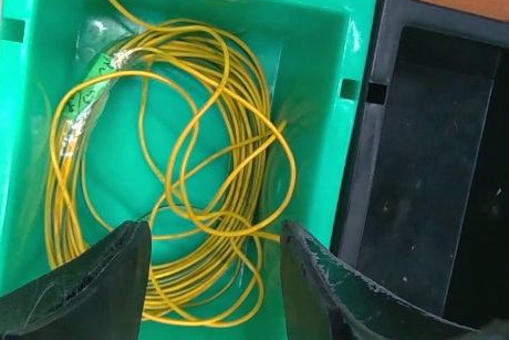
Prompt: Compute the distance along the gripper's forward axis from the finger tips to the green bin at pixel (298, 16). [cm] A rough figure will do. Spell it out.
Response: seven centimetres

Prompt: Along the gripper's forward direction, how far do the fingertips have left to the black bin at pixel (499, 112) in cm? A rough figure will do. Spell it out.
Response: ten centimetres

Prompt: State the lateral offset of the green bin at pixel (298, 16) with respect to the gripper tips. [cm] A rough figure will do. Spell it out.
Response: right: three centimetres

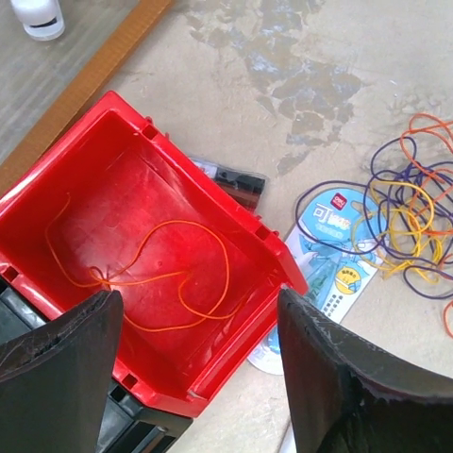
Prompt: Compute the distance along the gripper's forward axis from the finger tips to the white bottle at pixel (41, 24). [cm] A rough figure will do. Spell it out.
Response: twenty-three centimetres

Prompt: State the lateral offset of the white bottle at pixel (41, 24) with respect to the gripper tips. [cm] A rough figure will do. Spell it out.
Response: left: twelve centimetres

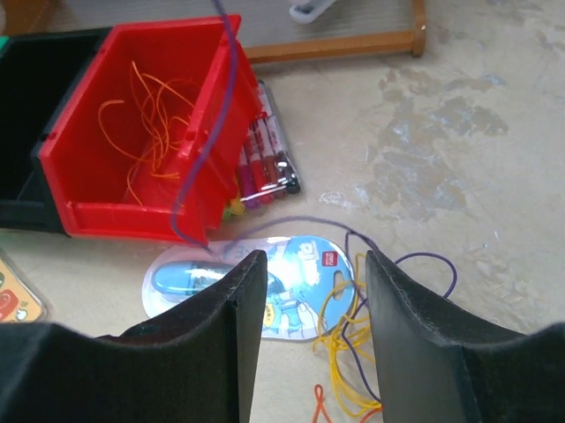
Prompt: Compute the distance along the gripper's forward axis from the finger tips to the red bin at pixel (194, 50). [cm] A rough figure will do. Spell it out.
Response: twenty-four centimetres

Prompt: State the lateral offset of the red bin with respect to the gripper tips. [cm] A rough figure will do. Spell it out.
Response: left: eleven centimetres

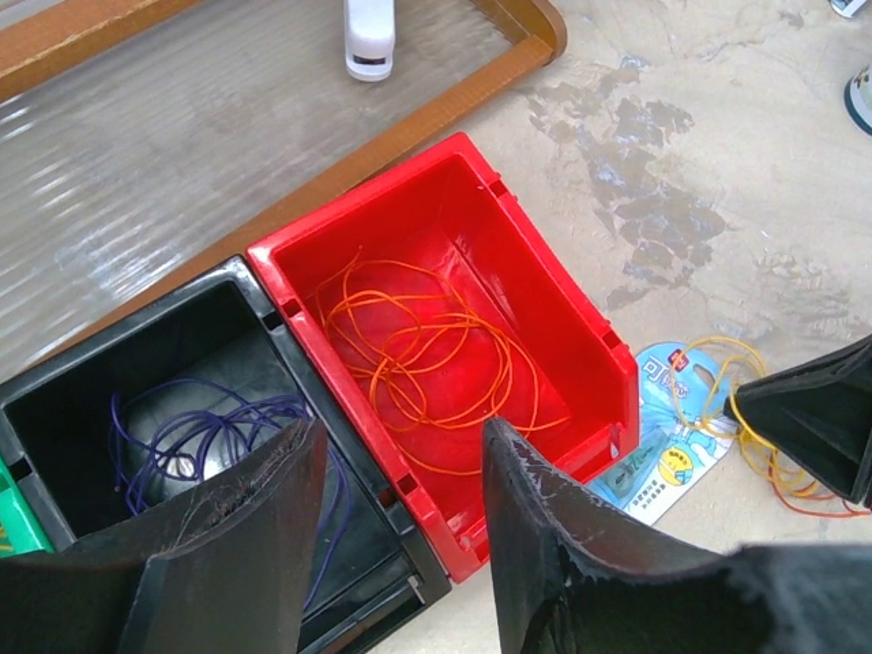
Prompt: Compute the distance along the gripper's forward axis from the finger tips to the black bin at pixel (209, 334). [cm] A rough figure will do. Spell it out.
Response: eleven centimetres

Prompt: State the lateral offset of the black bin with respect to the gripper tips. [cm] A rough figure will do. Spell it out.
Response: left: ten centimetres

